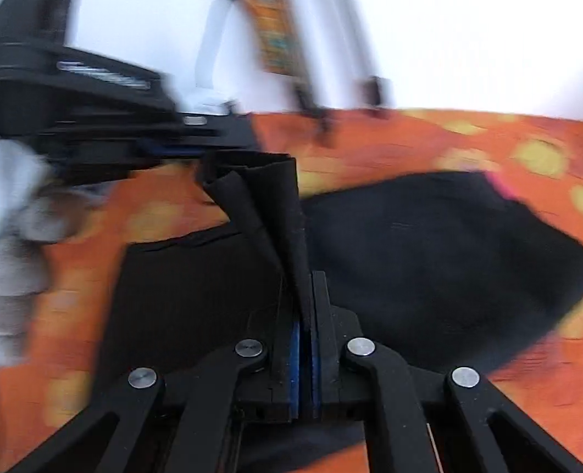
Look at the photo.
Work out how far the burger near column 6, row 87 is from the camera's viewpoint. not in view
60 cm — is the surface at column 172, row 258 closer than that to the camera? yes
